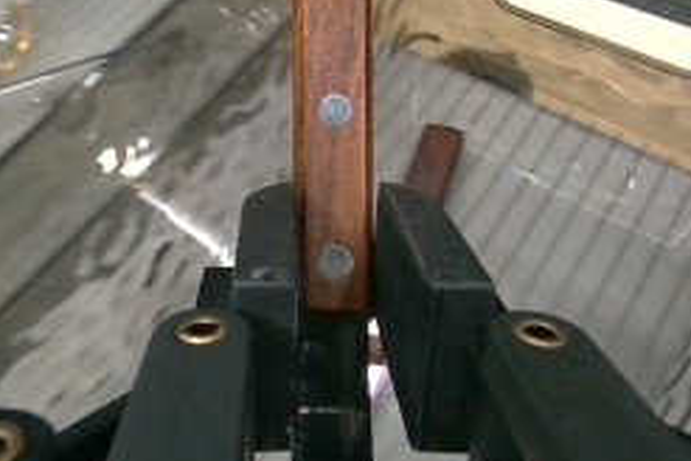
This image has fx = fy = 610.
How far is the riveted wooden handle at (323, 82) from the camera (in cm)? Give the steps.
Physical size ≈ 1.1 cm
Endpoints: (296, 82), (369, 82)
Apparent size = 369 - 296 = 73 px
Distance from the camera = focal length · physical size / apparent size = 610 · 1.1 / 73 = 9.2 cm
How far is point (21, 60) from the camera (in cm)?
30.8
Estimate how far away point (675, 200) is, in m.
0.22
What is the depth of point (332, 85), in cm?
9.4
